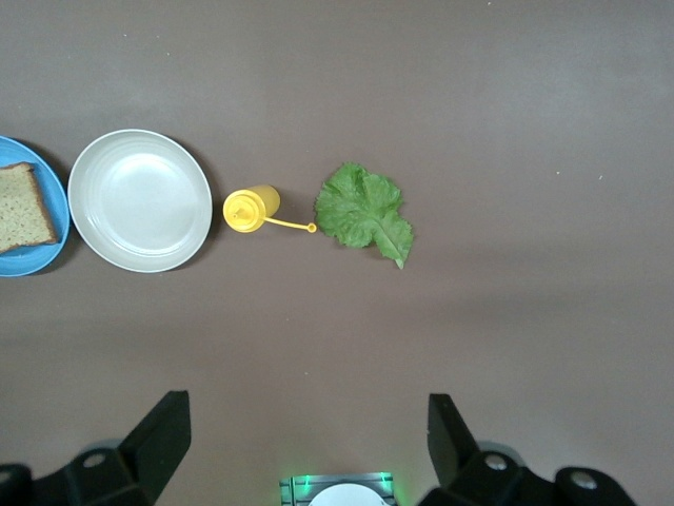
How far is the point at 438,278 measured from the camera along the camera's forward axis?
623 mm

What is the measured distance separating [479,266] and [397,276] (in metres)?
0.126

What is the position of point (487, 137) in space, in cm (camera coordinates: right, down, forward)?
(20.9, -16.6, 57.5)

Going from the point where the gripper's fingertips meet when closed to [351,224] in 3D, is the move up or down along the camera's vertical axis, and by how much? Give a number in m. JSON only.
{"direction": "up", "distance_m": 0.104}

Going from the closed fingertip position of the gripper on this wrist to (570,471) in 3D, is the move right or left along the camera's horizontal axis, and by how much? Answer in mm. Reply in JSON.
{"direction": "right", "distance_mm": 68}

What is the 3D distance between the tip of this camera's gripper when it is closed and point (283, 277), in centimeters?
46.1

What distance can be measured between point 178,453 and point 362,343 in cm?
51.9

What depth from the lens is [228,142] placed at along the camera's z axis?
569 mm

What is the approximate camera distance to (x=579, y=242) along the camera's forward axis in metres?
0.615

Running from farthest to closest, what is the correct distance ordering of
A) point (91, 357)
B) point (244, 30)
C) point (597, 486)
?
point (91, 357), point (244, 30), point (597, 486)

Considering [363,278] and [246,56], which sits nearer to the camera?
[246,56]

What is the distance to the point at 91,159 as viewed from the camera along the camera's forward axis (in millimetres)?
553

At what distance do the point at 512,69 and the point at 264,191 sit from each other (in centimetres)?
37.6

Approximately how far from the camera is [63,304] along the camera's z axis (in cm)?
62.0

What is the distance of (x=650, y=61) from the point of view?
1.825 feet

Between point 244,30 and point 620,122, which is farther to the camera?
point 620,122

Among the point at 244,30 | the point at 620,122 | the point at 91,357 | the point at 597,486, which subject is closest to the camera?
the point at 597,486

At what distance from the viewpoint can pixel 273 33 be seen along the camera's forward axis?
1.761 ft

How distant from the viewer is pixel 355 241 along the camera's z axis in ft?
1.917

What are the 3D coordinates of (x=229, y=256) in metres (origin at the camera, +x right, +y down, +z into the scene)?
(-0.165, 0.003, 0.608)

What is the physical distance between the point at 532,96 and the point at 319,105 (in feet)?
0.972

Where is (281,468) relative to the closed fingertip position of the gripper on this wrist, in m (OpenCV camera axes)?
(-0.089, 0.309, 0.534)

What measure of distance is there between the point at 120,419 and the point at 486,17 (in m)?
0.820

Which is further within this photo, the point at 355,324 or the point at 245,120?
the point at 355,324

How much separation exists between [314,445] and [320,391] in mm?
103

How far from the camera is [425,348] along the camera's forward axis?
0.650 meters

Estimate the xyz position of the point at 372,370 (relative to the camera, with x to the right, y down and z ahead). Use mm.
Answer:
(53, 187, 657)
